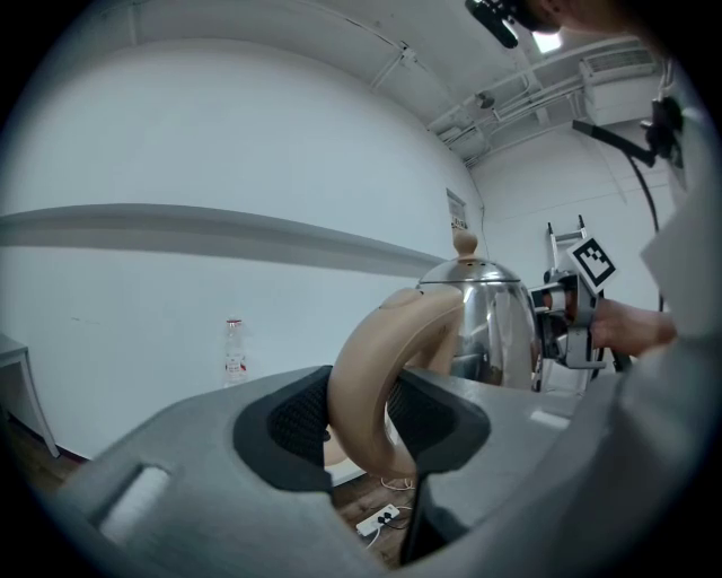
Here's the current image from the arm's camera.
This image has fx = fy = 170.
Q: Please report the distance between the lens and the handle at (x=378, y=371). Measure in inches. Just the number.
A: 3.0
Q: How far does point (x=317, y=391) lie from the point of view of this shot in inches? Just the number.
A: 3.0
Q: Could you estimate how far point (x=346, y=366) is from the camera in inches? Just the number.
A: 3.1
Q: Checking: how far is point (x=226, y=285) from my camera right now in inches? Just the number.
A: 24.4
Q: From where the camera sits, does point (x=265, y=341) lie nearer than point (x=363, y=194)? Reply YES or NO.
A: YES
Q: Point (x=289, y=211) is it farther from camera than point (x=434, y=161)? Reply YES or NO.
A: NO
